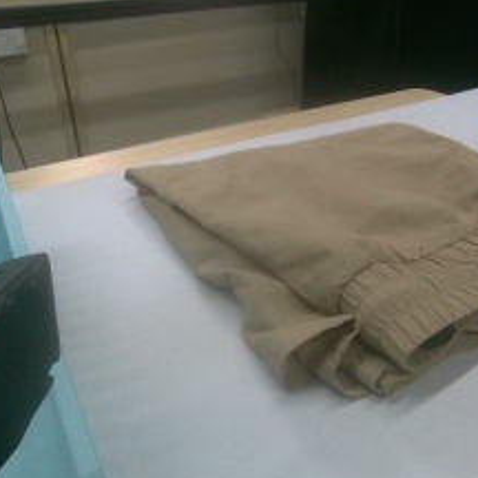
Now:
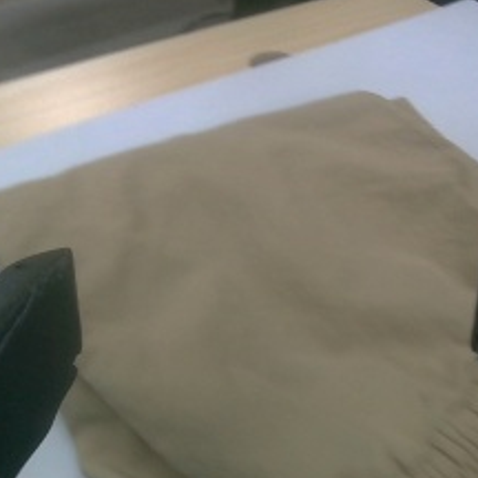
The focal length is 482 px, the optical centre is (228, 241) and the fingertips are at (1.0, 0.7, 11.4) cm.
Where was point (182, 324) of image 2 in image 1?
[262, 211]
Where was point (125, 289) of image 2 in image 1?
[226, 200]
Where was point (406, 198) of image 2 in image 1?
[415, 166]
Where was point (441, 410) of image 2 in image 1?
[431, 250]
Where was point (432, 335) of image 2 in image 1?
[429, 222]
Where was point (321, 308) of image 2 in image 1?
[353, 212]
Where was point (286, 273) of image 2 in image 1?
[329, 199]
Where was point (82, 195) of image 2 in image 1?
[199, 169]
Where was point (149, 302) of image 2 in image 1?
[241, 204]
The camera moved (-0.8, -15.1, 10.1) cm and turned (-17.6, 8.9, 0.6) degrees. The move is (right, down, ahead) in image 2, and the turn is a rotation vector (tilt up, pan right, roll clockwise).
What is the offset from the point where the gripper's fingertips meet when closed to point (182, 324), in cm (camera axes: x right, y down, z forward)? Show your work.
Match in image 1: (262, 211)
Lens distortion: small
Corrected for the turn = (262, 211) rotated by (17.6, -8.9, -0.6) degrees = (185, 54)
Parallax in y = 54 - 324 = -270 px
Pixels from centre = 54 - 241 = -187 px
Depth = (focal length × move down - pixels from centre × move ahead) / parallax = (482 × (-15.1) - (-187) × 10.1) / (-270) = (-7278.2 - (-1888.7)) / (-270) = -5389.5 / (-270) = 20.0 cm
Right of the camera = (x - centre x) × depth / focal length = (182 - 228) × 20.0 / 482 = -1.9 cm
Down from the camera = (y - centre y) × depth / focal length = (324 - 241) × 20.0 / 482 = 3.4 cm
Offset = (right, down, depth) - fingertips = (-1.9, 3.4, 20.0) - (1.0, 0.7, 11.4) = (-2.9, 2.7, 8.6) cm
Between the fingers? no
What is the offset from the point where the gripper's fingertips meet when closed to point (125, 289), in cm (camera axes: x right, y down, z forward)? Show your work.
Match in image 1: (226, 200)
Lens distortion: small
Corrected for the turn = (226, 200) rotated by (17.6, -8.9, -0.6) degrees = (145, 40)
Parallax in y = 40 - 289 = -249 px
Pixels from centre = 40 - 241 = -201 px
Depth = (focal length × move down - pixels from centre × move ahead) / parallax = (482 × (-15.1) - (-201) × 10.1) / (-249) = (-7278.2 - (-2030.1)) / (-249) = -5248.1 / (-249) = 21.1 cm
Right of the camera = (x - centre x) × depth / focal length = (125 - 228) × 21.1 / 482 = -4.5 cm
Down from the camera = (y - centre y) × depth / focal length = (289 - 241) × 21.1 / 482 = 2.1 cm
Offset = (right, down, depth) - fingertips = (-4.5, 2.1, 21.1) - (1.0, 0.7, 11.4) = (-5.5, 1.4, 9.7) cm
Between the fingers? no
